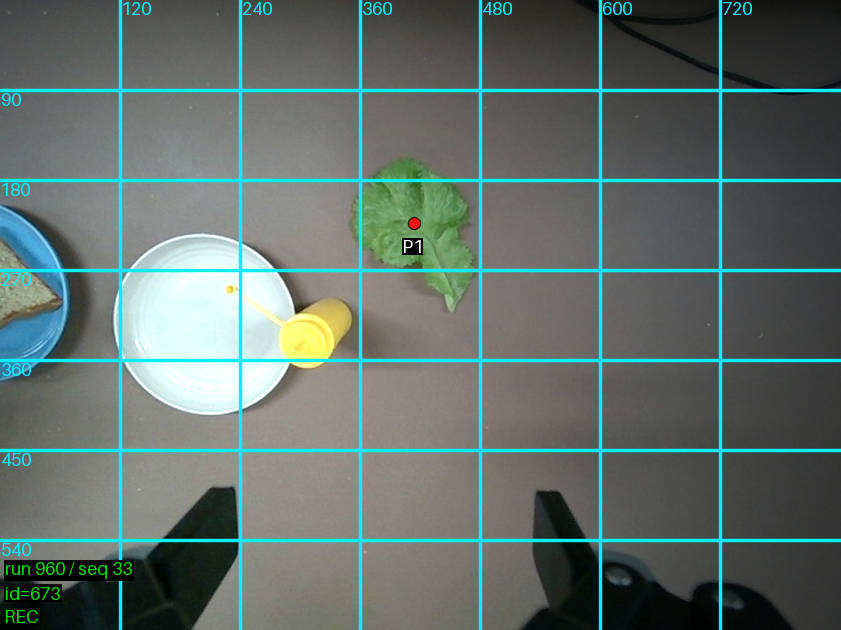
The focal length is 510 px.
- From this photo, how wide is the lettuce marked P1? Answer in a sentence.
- That'd be about 0.146 metres.
